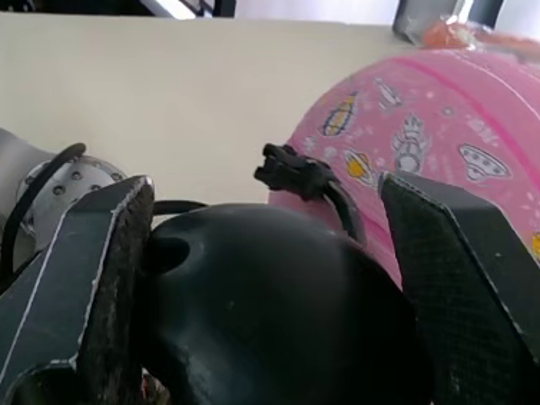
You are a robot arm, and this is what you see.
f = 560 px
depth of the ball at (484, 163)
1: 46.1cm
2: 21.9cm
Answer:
2
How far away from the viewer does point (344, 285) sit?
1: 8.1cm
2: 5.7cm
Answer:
1
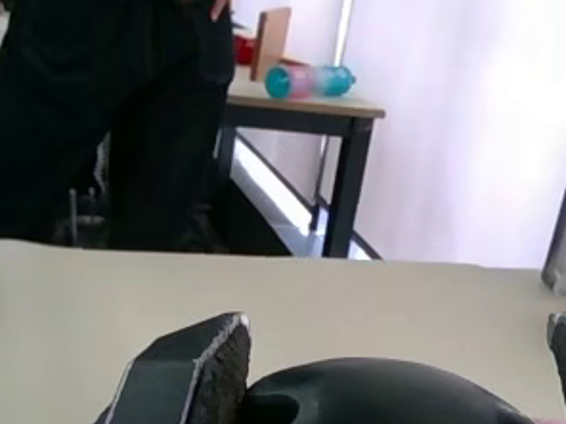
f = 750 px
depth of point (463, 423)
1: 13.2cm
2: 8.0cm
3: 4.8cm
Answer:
2
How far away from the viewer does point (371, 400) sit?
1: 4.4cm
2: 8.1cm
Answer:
2
